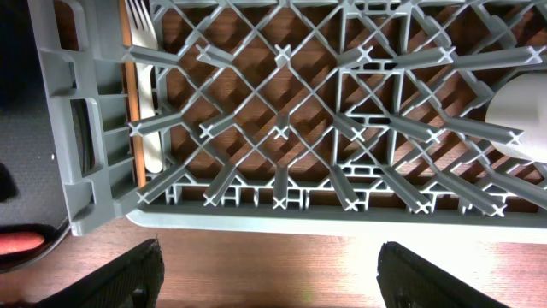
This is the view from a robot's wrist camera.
### Suppose the camera faces due south. Is the white cup at column 517, row 108 on the west or east side of the fork at column 143, row 33?
West

### If the image were flipped left-to-right, on which side of the fork at column 143, row 33 would the white cup at column 517, row 108 be, left or right?
Left

